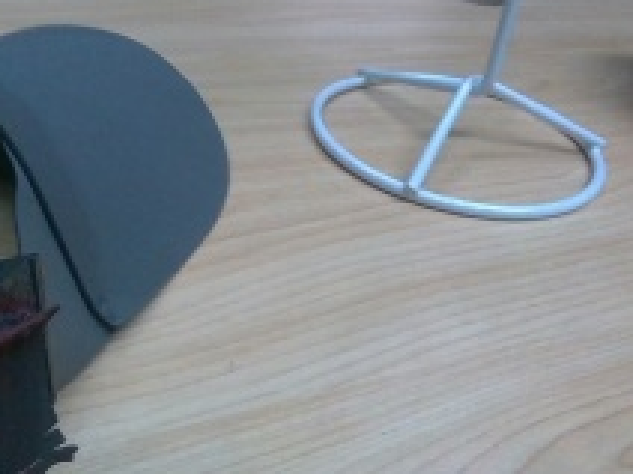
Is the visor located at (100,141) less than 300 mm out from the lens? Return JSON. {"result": true}
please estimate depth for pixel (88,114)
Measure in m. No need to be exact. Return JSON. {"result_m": 0.22}
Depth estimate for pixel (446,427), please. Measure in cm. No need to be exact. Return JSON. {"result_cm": 17}
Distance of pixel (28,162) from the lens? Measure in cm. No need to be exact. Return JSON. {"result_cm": 16}
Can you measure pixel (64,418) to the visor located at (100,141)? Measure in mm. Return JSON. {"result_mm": 95}
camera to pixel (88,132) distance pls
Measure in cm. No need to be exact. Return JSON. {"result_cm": 21}
